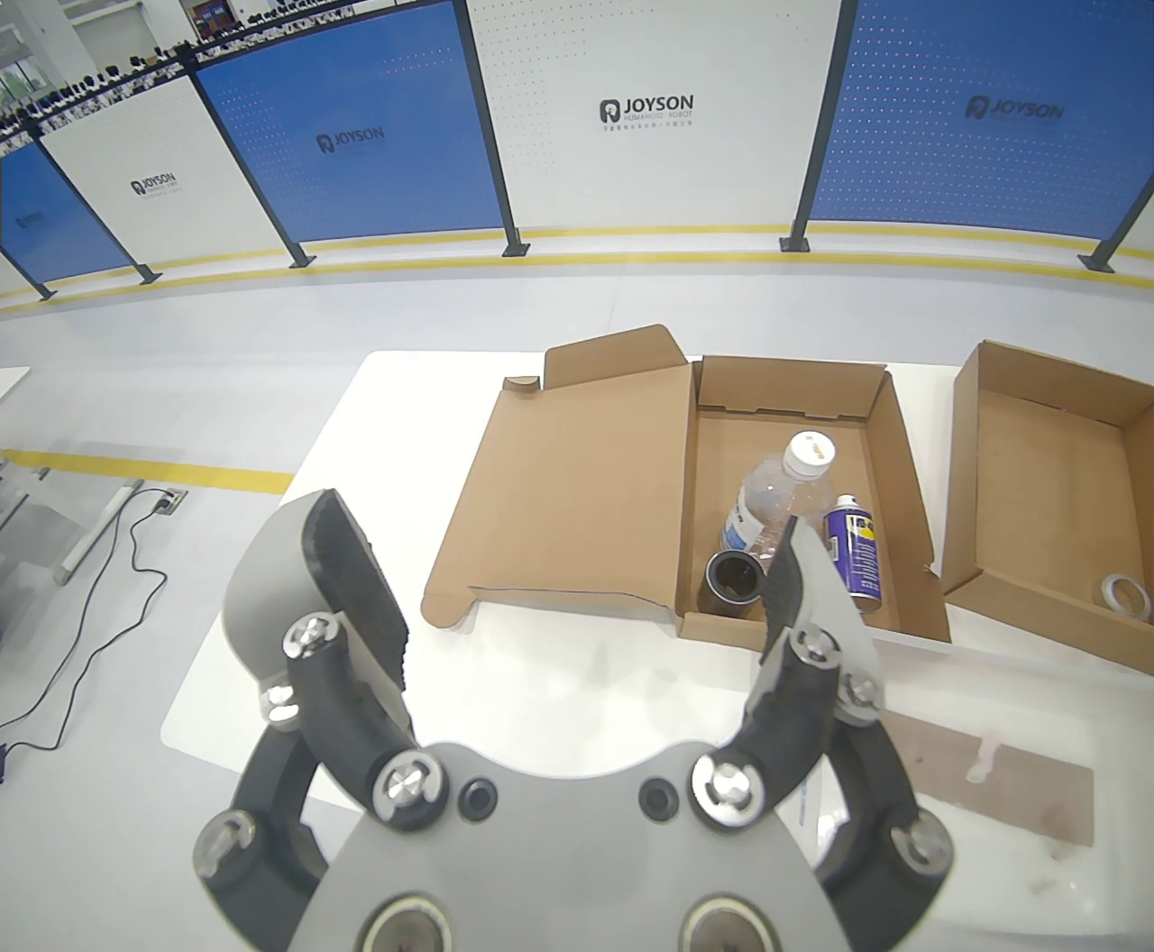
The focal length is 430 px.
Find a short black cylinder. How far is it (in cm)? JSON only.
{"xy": [731, 586], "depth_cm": 37.9}
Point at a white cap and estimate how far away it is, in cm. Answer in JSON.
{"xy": [811, 451], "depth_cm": 29.2}
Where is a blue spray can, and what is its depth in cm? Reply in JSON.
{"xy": [851, 536], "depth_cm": 39.9}
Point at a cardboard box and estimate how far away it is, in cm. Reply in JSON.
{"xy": [607, 474], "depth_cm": 47.2}
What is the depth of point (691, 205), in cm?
212.0
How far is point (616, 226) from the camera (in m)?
2.280
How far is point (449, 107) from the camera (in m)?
1.935
